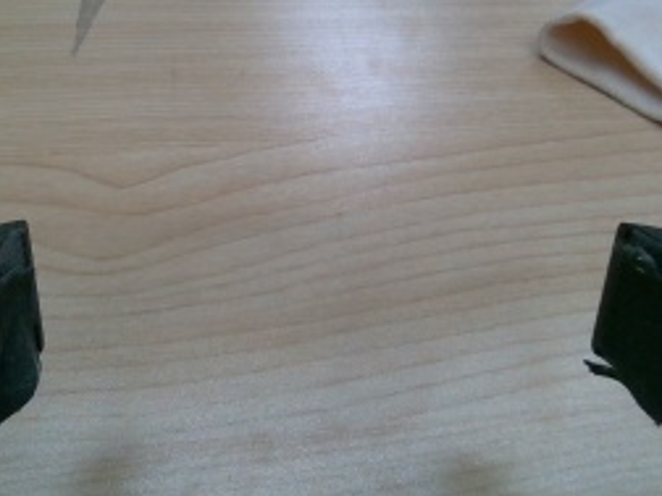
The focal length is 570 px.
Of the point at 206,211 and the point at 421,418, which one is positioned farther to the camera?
the point at 206,211

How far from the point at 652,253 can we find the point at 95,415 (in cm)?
10.1

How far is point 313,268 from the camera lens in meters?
0.139

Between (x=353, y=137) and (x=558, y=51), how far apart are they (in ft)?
0.274

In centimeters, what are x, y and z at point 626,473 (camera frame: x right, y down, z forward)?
(5.6, 4.3, 11.8)

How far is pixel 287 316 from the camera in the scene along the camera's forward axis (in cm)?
13.1

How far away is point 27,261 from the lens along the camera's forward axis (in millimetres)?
79

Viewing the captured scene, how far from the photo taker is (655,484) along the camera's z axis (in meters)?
0.117

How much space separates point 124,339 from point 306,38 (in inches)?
5.10

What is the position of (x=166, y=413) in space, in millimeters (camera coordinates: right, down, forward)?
(-34, 34, 113)

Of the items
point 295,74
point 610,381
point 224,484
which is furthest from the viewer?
point 295,74

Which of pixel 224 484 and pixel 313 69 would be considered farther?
pixel 313 69

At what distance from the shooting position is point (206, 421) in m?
0.113

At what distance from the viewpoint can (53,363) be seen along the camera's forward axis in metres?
0.117

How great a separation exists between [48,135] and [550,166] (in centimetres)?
14.6

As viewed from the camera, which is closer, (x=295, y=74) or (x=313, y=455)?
(x=313, y=455)

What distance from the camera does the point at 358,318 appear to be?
0.132 m

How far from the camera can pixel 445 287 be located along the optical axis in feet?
0.460

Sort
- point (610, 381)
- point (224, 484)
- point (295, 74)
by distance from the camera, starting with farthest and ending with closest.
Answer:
1. point (295, 74)
2. point (610, 381)
3. point (224, 484)

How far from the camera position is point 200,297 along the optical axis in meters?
0.131

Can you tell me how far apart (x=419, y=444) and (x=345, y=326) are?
2.9 centimetres

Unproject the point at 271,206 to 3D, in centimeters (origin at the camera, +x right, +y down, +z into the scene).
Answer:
(-1.6, -1.1, 15.0)

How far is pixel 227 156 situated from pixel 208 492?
0.298ft
